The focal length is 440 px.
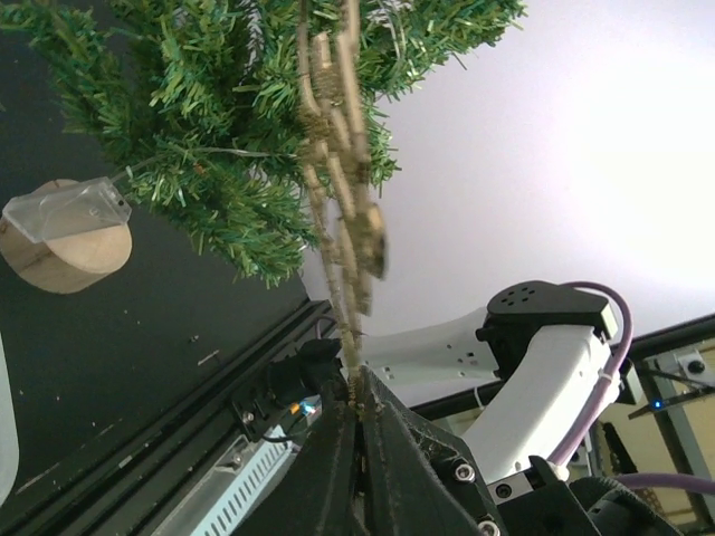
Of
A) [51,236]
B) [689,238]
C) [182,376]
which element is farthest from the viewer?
[689,238]

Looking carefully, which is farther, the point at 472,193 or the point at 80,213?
the point at 472,193

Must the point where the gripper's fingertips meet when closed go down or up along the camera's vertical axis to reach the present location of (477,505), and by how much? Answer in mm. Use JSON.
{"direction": "down", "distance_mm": 42}

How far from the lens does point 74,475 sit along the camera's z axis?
1.168 feet

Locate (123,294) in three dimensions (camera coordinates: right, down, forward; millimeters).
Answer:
(-252, 25, 467)

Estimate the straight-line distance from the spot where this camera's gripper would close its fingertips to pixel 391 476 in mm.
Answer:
32

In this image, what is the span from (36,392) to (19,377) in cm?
1.7

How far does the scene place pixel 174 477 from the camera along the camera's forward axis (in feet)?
0.211

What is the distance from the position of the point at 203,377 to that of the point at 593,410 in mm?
416

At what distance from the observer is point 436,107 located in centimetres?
77.7

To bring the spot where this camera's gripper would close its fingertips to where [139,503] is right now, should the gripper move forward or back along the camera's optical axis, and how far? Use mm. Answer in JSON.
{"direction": "back", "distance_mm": 40}

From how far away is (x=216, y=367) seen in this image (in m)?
0.551

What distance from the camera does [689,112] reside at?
0.673 m

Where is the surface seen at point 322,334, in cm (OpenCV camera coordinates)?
(-6.9, 12.1, 83.7)

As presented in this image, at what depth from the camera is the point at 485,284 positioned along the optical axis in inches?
32.82

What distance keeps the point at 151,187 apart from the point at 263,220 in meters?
0.107

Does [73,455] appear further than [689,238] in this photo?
No

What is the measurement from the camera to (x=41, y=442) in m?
0.343

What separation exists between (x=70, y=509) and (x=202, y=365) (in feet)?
0.673

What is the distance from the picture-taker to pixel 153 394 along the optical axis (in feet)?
1.485

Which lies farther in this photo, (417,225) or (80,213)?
(417,225)

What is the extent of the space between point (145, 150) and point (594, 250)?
732mm

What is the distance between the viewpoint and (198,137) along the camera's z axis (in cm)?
28.5

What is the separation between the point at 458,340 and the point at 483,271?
41.4 centimetres

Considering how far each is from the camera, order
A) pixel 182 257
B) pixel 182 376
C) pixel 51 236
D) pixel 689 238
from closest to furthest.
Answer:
pixel 51 236
pixel 182 376
pixel 182 257
pixel 689 238

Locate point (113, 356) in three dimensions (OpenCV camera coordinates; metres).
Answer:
(-0.241, 0.084, 0.428)

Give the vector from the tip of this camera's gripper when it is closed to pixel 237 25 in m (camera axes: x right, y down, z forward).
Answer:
(-0.070, -0.174, 0.154)
